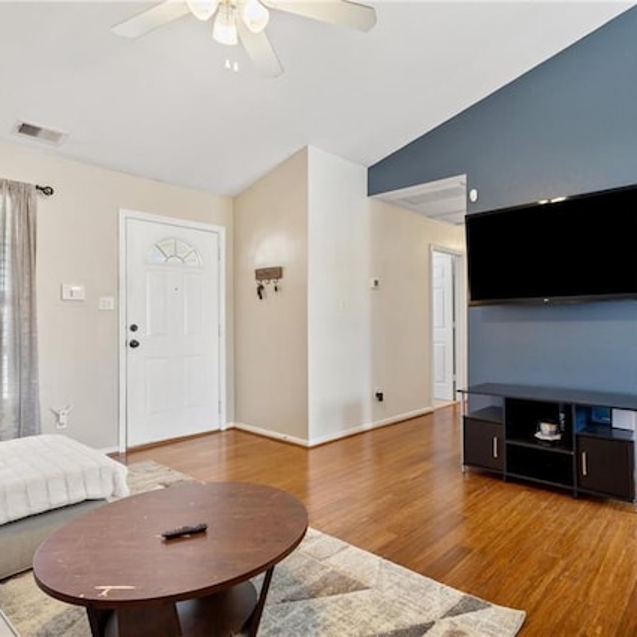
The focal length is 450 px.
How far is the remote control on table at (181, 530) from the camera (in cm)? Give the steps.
Opposite edges: (160, 536), (208, 526)
Physical span ~ 16.7 cm
Span in the image = sqrt((208 - 160)**2 + (536 - 526)**2) = 49 px
Depth = focal length * physical span / span in the image = 450 * 16.7 / 49 = 153.4 cm
